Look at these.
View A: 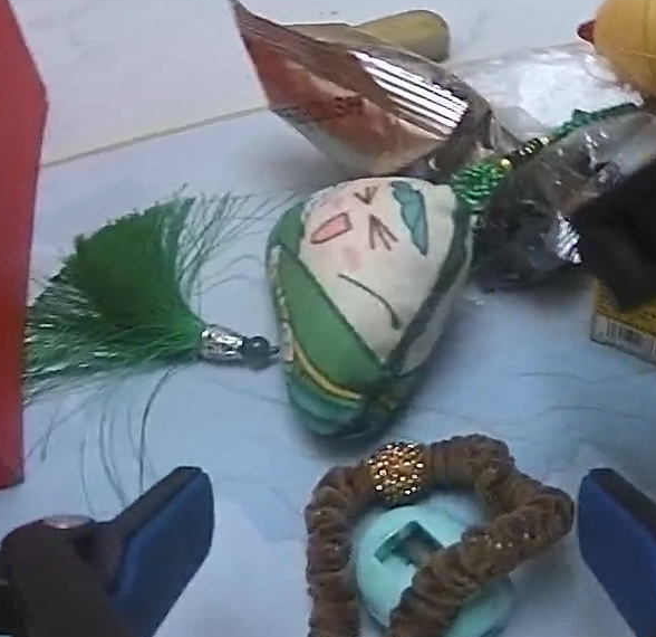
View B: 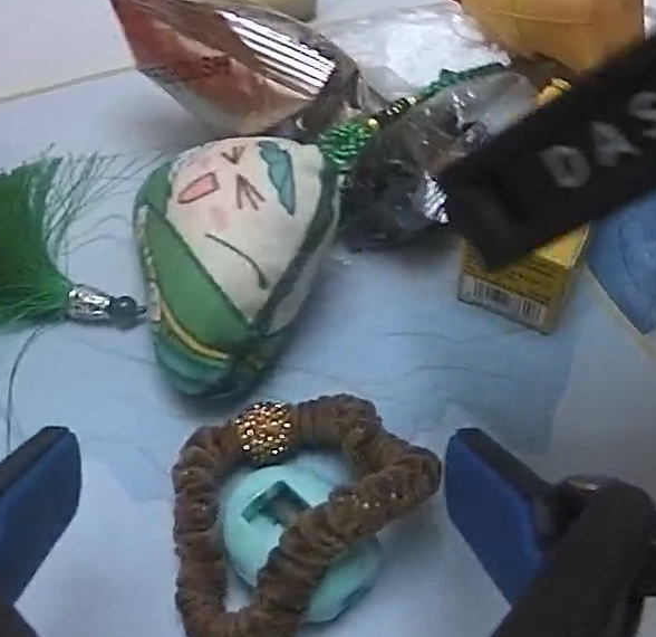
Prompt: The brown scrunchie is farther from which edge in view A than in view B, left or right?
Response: Left.

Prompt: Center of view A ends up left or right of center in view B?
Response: Left.

